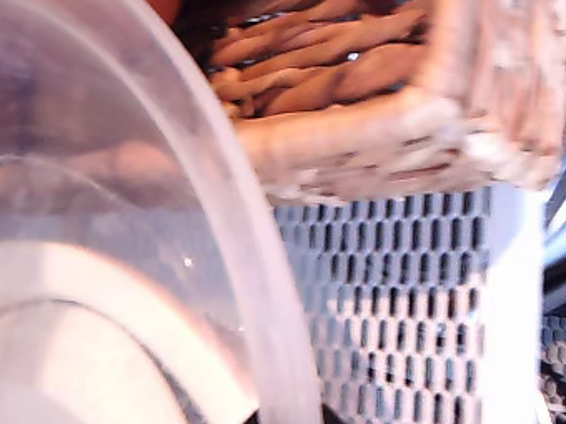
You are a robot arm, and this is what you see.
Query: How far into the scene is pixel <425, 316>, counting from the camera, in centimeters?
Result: The depth is 26.7 cm.
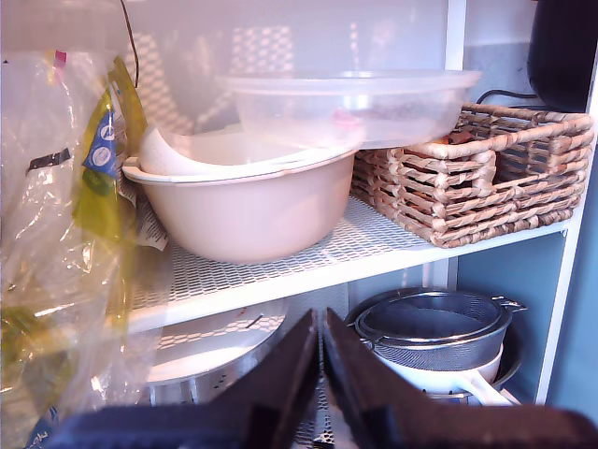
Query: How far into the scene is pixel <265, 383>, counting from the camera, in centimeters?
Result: The depth is 8.6 cm.
